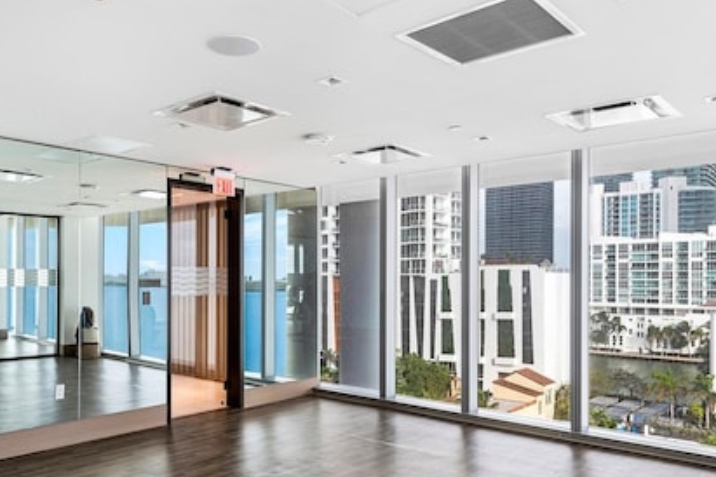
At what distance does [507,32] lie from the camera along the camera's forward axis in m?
3.60

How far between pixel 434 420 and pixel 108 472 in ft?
12.9

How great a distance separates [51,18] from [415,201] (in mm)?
5778

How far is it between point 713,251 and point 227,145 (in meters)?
4.72

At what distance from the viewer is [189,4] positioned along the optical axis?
10.1 feet

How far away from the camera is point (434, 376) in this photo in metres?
7.95

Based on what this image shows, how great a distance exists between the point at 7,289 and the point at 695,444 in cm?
677

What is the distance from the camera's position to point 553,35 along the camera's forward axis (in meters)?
3.67

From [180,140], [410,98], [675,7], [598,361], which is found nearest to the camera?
[675,7]

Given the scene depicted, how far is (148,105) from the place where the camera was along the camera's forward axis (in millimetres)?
4668

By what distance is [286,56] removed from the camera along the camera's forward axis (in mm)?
3804

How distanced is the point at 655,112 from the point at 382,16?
117 inches

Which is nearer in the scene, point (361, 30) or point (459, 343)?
point (361, 30)

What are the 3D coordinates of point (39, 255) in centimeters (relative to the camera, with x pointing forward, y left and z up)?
(592, 323, -16)

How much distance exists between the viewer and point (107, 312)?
21.3 feet

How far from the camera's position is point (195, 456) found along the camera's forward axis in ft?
18.1

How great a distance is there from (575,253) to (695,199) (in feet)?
3.91

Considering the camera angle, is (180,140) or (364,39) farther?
(180,140)

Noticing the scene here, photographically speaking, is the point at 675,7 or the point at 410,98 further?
the point at 410,98

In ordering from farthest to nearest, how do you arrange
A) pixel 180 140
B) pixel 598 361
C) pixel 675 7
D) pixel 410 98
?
pixel 598 361, pixel 180 140, pixel 410 98, pixel 675 7

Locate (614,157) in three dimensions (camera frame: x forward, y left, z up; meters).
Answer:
(6.82, -2.60, 0.81)

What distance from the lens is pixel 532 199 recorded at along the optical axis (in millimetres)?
7359

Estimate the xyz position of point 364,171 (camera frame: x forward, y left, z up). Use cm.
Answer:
(790, -6, 83)
